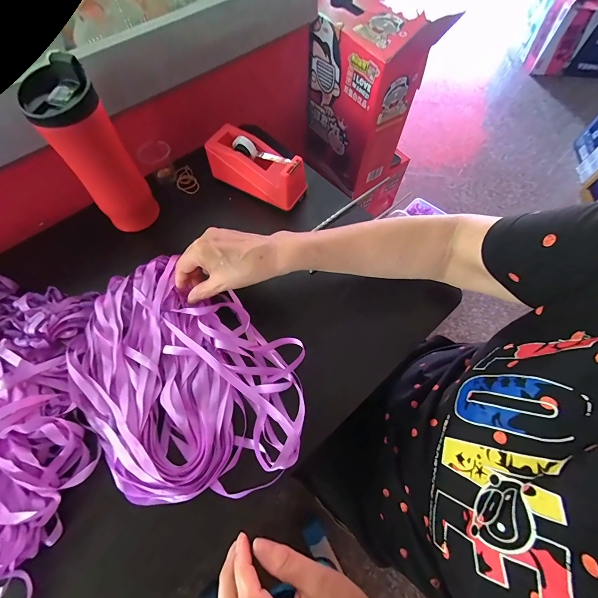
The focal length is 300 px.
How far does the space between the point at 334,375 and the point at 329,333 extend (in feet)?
0.241

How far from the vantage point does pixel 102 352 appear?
1.169 feet

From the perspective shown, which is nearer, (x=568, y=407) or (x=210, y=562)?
(x=568, y=407)

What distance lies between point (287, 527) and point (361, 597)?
2.586 feet

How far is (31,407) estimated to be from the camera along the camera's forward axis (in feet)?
1.072

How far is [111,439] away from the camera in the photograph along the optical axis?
0.320 metres

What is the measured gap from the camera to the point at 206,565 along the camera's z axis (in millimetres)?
756

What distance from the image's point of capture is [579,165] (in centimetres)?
174.2

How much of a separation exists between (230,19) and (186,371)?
67.5 centimetres

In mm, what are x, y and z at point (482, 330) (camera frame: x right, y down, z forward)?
(742, 126, 1239)

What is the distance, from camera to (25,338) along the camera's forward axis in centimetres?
36.0

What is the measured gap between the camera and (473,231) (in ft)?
1.055

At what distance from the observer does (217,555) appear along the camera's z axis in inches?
30.69

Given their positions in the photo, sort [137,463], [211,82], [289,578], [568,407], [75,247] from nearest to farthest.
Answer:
[568,407], [289,578], [137,463], [75,247], [211,82]

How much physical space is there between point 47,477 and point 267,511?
2.563 feet

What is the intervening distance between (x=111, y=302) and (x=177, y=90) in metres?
0.611

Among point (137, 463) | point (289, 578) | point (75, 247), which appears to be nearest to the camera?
point (289, 578)

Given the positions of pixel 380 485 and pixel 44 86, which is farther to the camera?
pixel 380 485

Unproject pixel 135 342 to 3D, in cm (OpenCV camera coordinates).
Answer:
(-19.4, 5.2, 35.9)

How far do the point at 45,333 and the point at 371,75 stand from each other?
60.8 cm

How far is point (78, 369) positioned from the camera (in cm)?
34.5

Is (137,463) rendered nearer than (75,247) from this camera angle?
Yes

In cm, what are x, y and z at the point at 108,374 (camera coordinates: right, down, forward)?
(-21.7, 8.6, 34.6)
